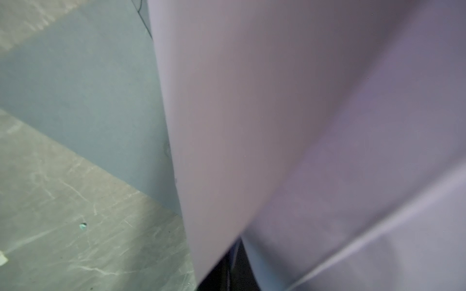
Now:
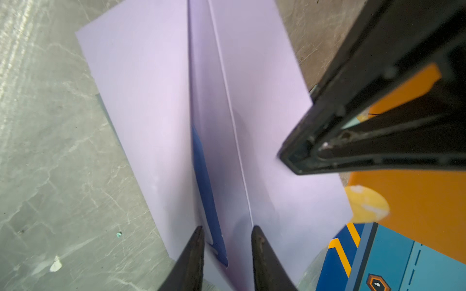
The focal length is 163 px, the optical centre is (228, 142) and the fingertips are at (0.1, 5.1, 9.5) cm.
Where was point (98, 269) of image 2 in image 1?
[56, 259]
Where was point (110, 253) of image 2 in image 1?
[71, 243]
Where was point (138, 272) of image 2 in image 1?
[105, 258]
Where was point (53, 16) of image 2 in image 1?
out of view
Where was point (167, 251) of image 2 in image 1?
[138, 238]
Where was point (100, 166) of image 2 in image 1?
[57, 153]
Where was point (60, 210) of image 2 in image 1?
[2, 203]
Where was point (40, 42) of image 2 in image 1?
out of view
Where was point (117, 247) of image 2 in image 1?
[80, 238]
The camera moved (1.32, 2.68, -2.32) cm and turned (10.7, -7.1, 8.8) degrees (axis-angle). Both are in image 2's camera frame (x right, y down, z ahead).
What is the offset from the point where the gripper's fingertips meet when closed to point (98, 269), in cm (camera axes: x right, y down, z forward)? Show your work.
Same point in image 1: (56, 259)
Lens distortion: small
Without the rotation = (56, 259) rotated by (-10.7, 7.1, -8.8) degrees = (91, 321)
Disparity in y = 321 - 269 = 52 px
Pixels from centre = 321 - 142 = 179 px
Depth = (focal length · move down - pixels from centre · move ahead) / disparity = (163 · 2.68 - 179 · (-2.32)) / 52 = (436.84 - (-415.28)) / 52 = 852.12 / 52 = 16.4 cm
Right of the camera ≈ -13.1 cm
Down from the camera ≈ 12.0 cm
From the fingertips = (right, down, depth) - fingertips = (-13.1, 12.0, 16.4) - (0.1, 5.1, 9.5) = (-13.2, 6.9, 6.9) cm
Would the fingertips close on that exact spot? no
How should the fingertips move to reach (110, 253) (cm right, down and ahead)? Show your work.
Same point in image 1: (71, 243)
Lens distortion: small
Without the rotation = (71, 243) rotated by (-10.7, 7.1, -8.8) degrees = (105, 301)
Disparity in y = 301 - 253 = 48 px
Pixels from centre = 301 - 142 = 159 px
Depth = (focal length · move down - pixels from centre · move ahead) / disparity = (163 · 2.68 - 159 · (-2.32)) / 48 = (436.84 - (-368.88)) / 48 = 805.72 / 48 = 16.8 cm
Right of the camera ≈ -12.1 cm
Down from the camera ≈ 10.7 cm
From the fingertips = (right, down, depth) - fingertips = (-12.1, 10.7, 16.8) - (0.1, 5.1, 9.5) = (-12.2, 5.6, 7.3) cm
Would the fingertips close on that exact spot? no
